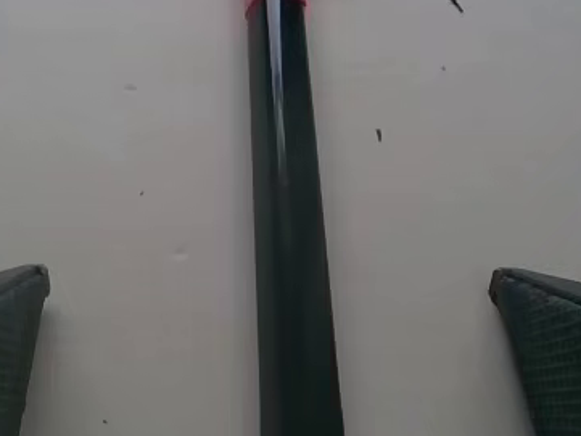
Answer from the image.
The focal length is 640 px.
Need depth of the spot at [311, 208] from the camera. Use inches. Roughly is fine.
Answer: It's about 4 inches away.
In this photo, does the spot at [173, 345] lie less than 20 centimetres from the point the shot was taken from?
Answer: yes
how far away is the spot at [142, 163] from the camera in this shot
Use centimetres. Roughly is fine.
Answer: 11 centimetres or so.
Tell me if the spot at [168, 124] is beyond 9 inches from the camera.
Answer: no
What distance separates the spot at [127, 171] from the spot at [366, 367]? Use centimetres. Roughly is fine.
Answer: Straight line: 5 centimetres.
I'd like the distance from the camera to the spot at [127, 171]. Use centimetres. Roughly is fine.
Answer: It's roughly 11 centimetres from the lens.
